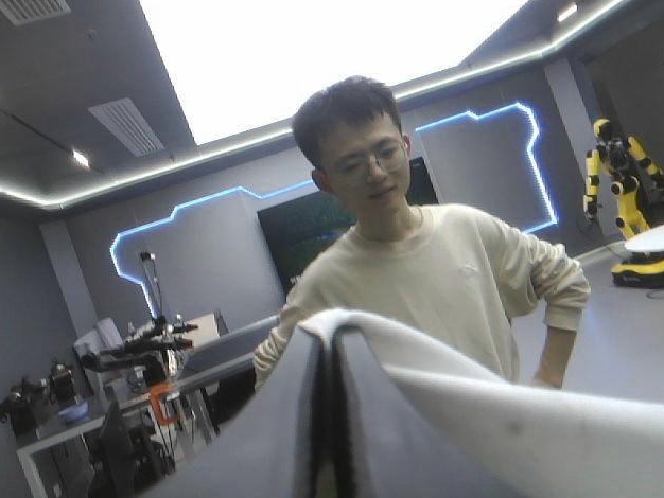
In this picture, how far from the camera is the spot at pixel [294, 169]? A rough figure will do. Roughly 5.3 m.
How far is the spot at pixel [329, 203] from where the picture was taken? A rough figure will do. Roughly 5.3 m.
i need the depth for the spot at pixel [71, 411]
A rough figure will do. Roughly 2.7 m.
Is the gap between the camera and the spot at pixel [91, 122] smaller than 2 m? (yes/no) No.
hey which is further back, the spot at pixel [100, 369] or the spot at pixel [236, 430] The spot at pixel [100, 369].
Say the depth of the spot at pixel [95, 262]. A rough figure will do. Roughly 5.3 m.
